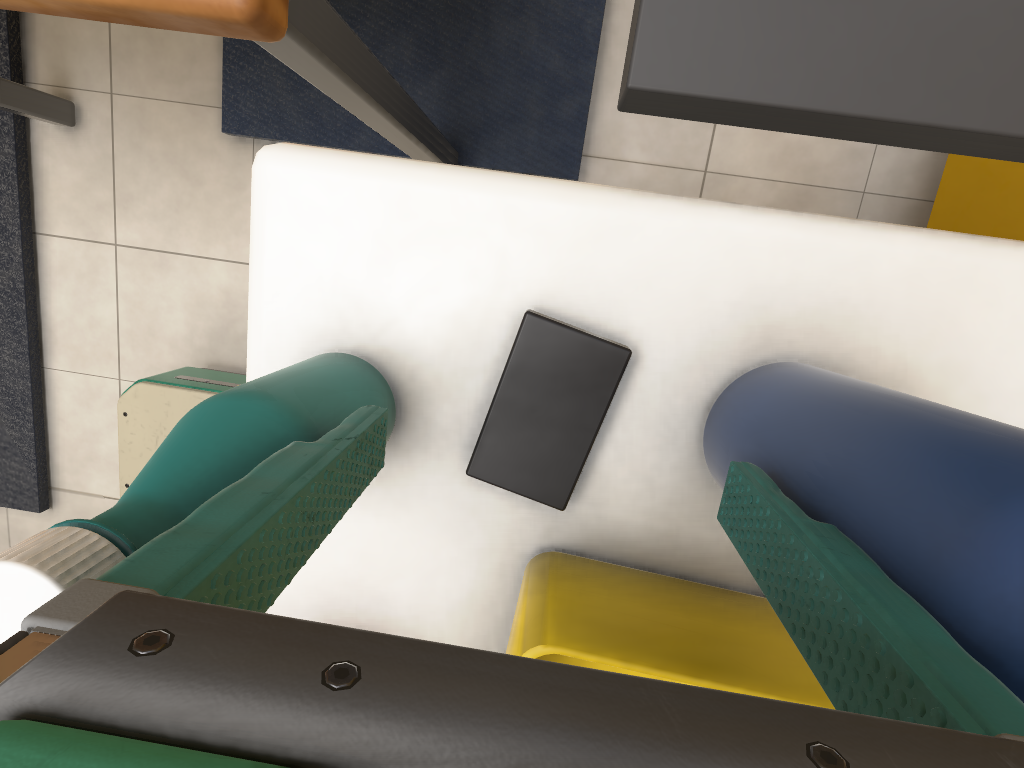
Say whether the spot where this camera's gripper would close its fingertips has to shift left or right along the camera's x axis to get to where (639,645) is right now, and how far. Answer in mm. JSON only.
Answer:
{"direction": "right", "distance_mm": 39}

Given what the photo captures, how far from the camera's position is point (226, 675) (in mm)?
64

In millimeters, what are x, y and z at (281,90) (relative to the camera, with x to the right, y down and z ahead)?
(-444, -565, 1041)

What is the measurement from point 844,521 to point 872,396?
5.7 centimetres

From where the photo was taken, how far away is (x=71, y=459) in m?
1.29

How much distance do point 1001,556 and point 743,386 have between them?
143 mm

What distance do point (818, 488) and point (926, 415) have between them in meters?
0.04

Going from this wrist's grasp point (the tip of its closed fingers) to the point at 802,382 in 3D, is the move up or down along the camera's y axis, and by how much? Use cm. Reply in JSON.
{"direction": "up", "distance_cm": 3.1}

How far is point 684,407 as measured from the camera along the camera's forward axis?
274 mm

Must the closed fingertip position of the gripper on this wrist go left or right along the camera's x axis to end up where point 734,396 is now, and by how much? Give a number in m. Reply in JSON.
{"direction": "right", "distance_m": 0.087}

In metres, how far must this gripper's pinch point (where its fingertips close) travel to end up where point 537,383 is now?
0.07

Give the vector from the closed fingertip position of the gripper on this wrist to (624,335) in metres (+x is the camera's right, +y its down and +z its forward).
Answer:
(0.040, -0.054, 0.063)

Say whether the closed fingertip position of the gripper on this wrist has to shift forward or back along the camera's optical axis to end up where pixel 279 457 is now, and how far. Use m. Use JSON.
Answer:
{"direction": "back", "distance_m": 0.057}

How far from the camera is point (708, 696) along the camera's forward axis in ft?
0.23

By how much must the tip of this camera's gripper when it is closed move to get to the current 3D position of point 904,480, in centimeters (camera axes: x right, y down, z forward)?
(8.7, -0.5, -6.5)

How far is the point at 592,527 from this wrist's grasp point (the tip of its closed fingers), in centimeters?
10.3

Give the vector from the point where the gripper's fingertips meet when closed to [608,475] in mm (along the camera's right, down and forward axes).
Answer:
(35, 18, 80)

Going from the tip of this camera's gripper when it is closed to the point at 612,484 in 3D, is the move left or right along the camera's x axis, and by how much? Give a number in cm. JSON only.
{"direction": "right", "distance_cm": 3.8}

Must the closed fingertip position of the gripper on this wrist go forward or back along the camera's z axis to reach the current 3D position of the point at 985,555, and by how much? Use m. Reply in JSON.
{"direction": "back", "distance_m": 0.093}

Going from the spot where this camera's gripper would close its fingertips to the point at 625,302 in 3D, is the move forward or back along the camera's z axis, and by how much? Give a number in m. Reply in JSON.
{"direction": "forward", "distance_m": 0.060}
